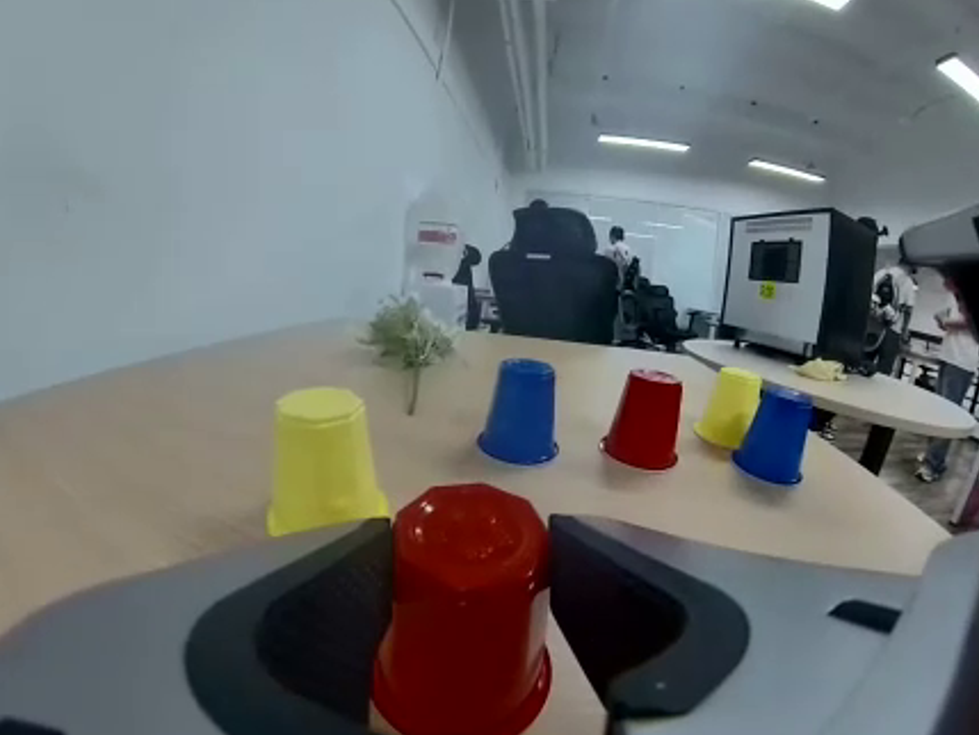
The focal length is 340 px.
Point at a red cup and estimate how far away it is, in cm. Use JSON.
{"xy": [649, 412], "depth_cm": 27.3}
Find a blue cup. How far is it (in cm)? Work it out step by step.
Location: (516, 437)
Edges: (489, 412), (553, 412)
Size in pixels = 553 − 489 = 64 px
Physical size ≈ 5.3 cm
Distance from the camera = focal length × physical size / size in pixels = 340 × 5.3 / 64 = 28.2 cm
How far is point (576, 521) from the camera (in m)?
0.10
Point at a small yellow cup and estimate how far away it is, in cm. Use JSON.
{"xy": [325, 480], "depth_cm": 16.0}
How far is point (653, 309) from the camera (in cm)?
435.9
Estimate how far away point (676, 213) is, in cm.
468.0
